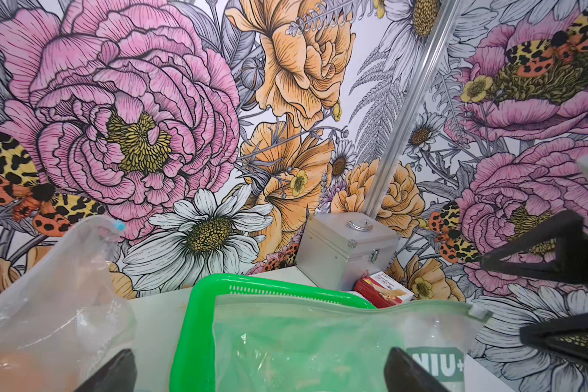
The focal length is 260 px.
### Please find the distance between the bag seen at [37, 342] and the gripper's fingertips. Round it. Tell me briefly.
Close to 18 centimetres.

### What's the hand-relative offset to the green basket seen at [194, 367]? Round it. Tell me briefly.
Head 9 centimetres left, 23 centimetres down and 16 centimetres forward.

